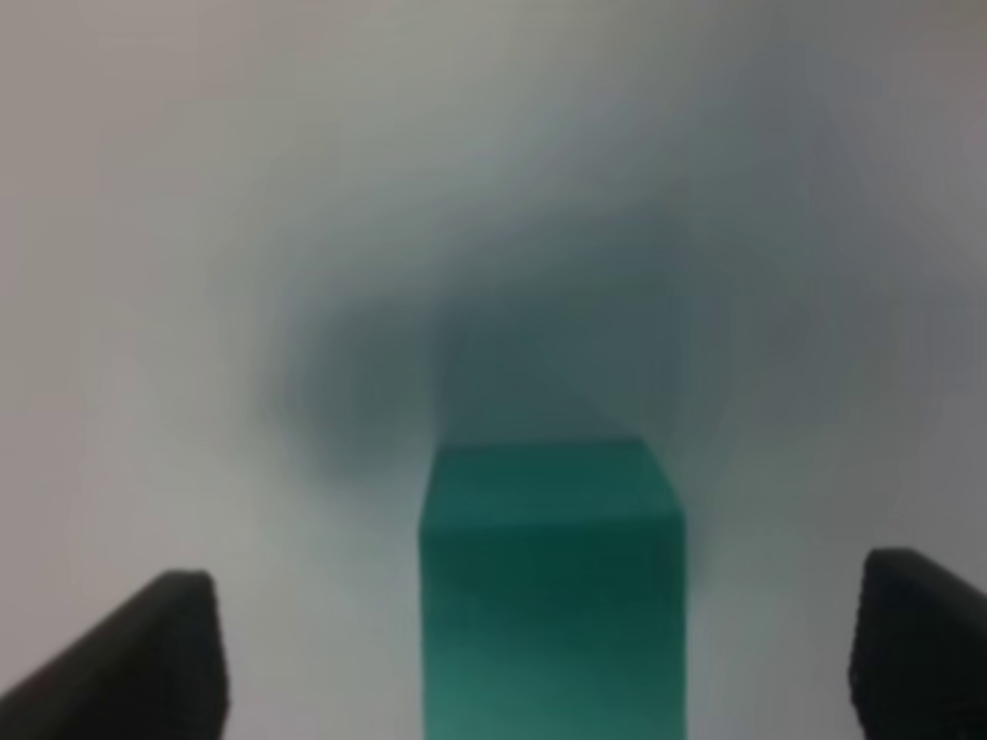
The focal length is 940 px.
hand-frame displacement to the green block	Right 0.01 m / up 0.00 m / forward 0.01 m.
